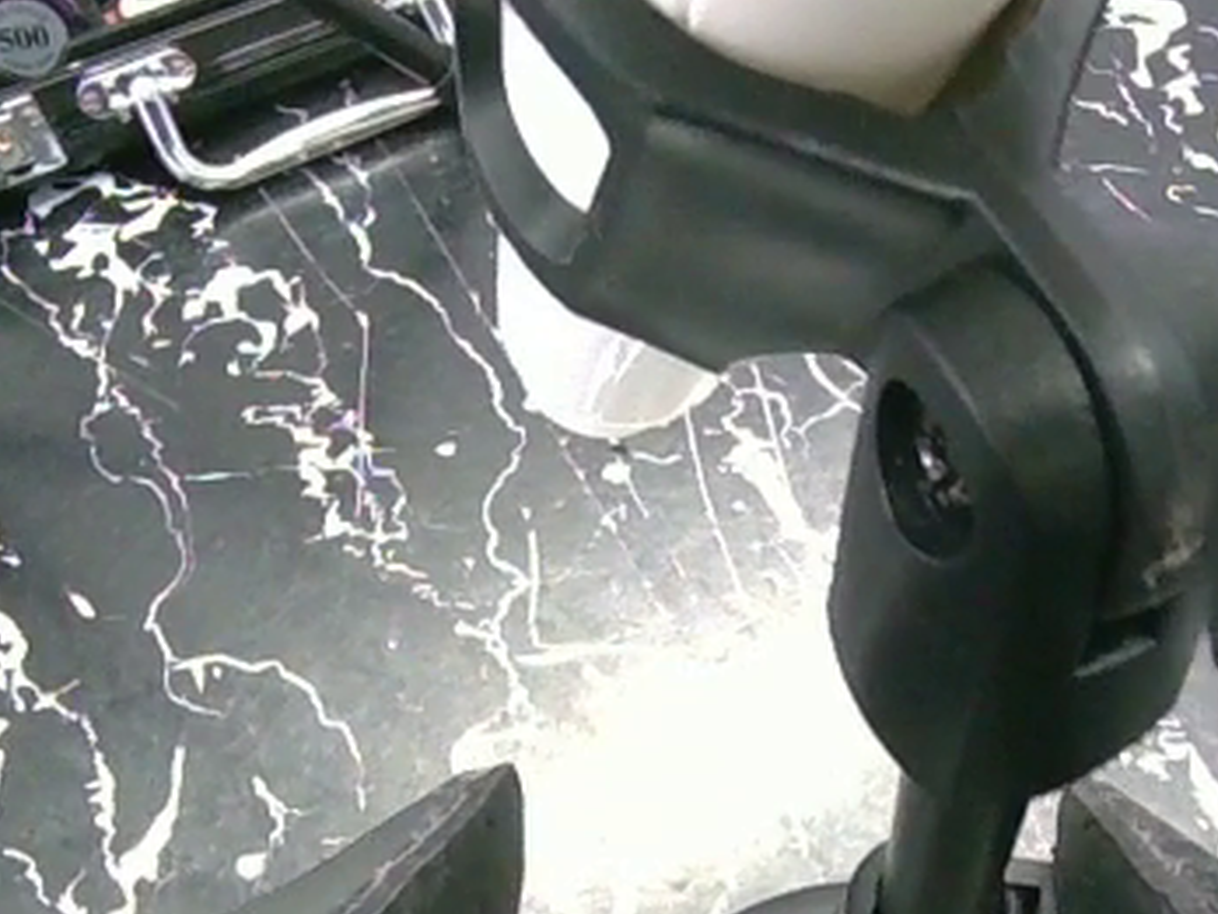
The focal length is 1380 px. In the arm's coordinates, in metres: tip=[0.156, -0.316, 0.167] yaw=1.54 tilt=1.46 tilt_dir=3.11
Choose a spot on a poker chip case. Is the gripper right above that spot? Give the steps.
Poker chip case: at (180, 82)
Where the gripper would land: (786, 813)
Error right in the picture ≈ -0.195 m
Error up in the picture ≈ 0.317 m
Picture right, in the arm's axes = (cos(yaw), sin(yaw)) = (cos(1.54), sin(1.54)) = (0.031, 1.000)
Picture up, in the arm's axes = (-sin(yaw), cos(yaw)) = (-1.000, 0.031)
Move = error right × picture right + error up × picture up = -0.195 × (0.031, 1.000) + 0.317 × (-1.000, 0.031) = (-0.323, -0.185) m
Target = tip + move = (0.156, -0.316) + (-0.323, -0.185) = (-0.167, -0.501) m
Distance to move = √((-0.323)² + (-0.185)²) = 0.372 m
Lined up (within 0.02 m)? 0.372 ≥ 0.02, so no
